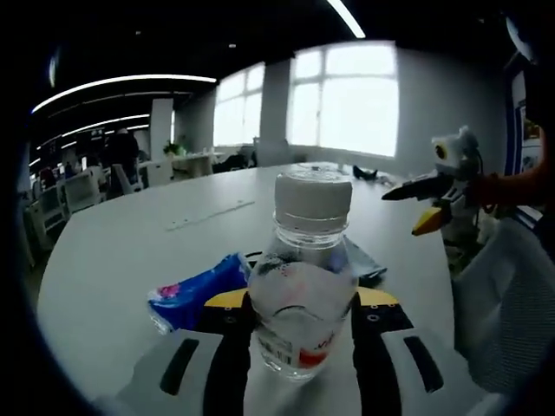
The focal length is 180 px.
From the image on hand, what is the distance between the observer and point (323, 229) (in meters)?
0.07

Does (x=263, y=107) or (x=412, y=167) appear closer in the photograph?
(x=412, y=167)

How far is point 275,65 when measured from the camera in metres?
2.53

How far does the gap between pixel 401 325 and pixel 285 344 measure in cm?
6.2

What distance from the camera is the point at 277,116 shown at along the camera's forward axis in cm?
283.1

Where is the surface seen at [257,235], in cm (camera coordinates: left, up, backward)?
(8.4, -4.7, -38.3)

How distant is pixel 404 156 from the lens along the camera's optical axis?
6.243 feet

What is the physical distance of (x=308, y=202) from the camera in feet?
0.22

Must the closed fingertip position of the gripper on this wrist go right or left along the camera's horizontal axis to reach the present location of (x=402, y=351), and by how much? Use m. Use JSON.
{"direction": "right", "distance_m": 0.041}

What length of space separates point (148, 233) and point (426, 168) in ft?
8.01

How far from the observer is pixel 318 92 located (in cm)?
233.7

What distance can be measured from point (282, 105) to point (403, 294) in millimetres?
3172

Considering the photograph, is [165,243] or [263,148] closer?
[165,243]

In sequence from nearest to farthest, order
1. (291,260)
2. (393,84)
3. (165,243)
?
(291,260) → (165,243) → (393,84)

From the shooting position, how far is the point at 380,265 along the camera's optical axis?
0.28 meters

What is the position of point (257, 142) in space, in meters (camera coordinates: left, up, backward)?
(0.326, 0.594, -1.454)

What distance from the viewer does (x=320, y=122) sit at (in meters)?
2.49

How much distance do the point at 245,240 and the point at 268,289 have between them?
294mm

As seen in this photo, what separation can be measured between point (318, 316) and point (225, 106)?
15.092ft

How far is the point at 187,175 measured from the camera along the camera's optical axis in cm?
357.4

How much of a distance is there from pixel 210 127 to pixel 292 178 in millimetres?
5010

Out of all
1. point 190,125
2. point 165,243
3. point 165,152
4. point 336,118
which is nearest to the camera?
point 165,243

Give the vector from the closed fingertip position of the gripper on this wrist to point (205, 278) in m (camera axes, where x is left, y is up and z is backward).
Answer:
(0.102, -0.025, -0.060)

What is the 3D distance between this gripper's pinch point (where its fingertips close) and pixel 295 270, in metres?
0.06

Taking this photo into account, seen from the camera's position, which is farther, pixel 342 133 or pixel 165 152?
pixel 165 152

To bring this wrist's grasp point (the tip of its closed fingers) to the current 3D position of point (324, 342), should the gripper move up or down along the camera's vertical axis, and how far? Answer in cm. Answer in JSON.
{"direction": "down", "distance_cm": 2.3}

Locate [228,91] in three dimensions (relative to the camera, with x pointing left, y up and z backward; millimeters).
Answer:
(1589, 2834, -3400)
